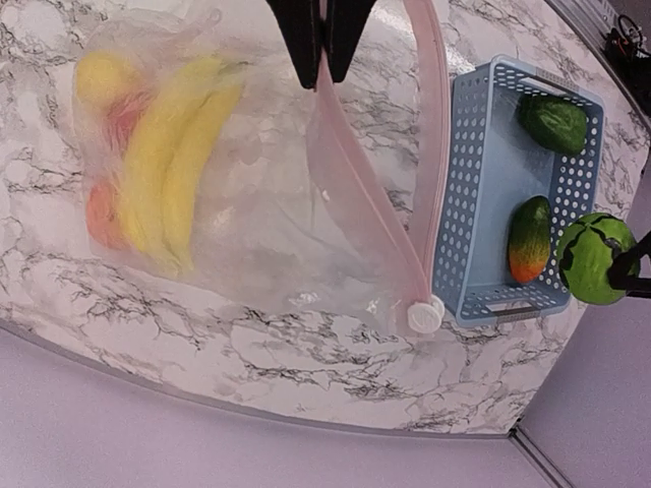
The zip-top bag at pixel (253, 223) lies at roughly 0.358 meters from the camera.
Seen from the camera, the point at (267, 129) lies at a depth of 0.334 meters.
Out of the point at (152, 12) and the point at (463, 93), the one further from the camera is the point at (463, 93).
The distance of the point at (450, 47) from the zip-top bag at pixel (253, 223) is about 0.306 meters.
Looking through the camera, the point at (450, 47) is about 0.354 meters away.
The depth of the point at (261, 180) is 0.349 meters.
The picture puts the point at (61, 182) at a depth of 0.296 meters.
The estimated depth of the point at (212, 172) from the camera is 0.329 meters.
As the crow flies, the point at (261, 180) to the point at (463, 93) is 0.239 meters.
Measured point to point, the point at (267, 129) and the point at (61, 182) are 0.235 meters apart.
